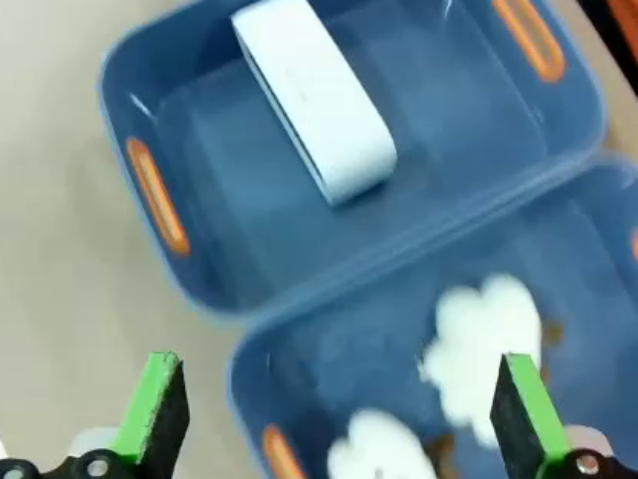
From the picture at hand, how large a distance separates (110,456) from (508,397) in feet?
0.289

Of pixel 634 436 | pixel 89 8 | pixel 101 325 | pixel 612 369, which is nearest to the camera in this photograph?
pixel 634 436

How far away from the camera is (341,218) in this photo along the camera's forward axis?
0.387 metres

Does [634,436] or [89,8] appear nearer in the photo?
[634,436]

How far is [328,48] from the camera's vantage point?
326 mm

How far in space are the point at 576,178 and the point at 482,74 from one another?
118mm

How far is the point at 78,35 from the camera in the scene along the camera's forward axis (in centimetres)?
43.1

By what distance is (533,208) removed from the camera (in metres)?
0.382

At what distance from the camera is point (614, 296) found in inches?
14.58

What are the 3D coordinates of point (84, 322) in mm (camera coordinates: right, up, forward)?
(-180, -64, 398)

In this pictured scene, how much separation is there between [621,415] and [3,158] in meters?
0.537

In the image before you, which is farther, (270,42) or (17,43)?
(17,43)

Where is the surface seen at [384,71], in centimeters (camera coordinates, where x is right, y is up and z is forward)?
(4.9, 12.6, 40.1)

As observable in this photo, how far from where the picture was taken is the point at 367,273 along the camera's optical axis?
0.978 feet

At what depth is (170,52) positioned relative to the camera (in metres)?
0.359

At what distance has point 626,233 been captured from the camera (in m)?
0.336

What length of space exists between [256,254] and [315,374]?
93 millimetres

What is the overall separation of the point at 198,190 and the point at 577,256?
11.12 inches

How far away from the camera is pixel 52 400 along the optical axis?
0.391m

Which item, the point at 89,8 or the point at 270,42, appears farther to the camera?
the point at 89,8

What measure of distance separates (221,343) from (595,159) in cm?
28.0

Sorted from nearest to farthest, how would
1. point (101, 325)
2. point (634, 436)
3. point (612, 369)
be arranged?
point (634, 436) < point (612, 369) < point (101, 325)

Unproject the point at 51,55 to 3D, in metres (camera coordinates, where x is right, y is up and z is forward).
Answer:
(-0.236, 0.160, 0.430)
